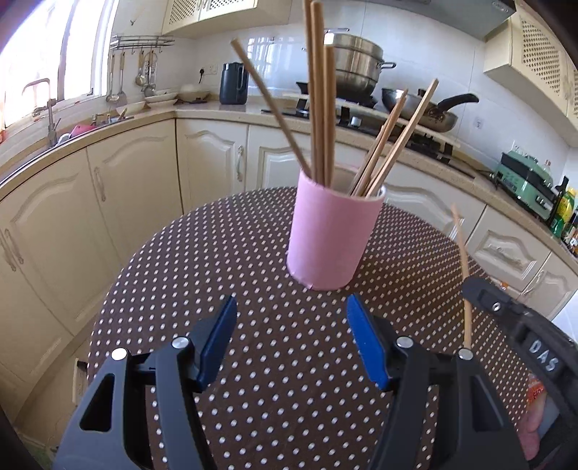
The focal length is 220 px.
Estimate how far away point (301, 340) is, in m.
0.182
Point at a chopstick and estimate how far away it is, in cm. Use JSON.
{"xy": [270, 102], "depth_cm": 14.6}
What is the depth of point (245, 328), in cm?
18.4
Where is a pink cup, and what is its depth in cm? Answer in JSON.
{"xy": [332, 227], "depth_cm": 18.1}
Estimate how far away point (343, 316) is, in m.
0.208
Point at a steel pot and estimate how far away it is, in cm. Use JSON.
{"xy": [436, 118], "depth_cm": 53.4}
